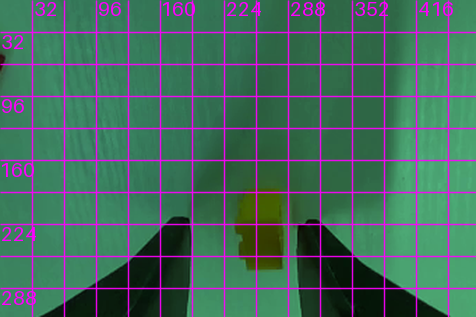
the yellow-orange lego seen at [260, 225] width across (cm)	1.2
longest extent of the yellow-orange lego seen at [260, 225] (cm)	2.2
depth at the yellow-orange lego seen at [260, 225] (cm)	14.2
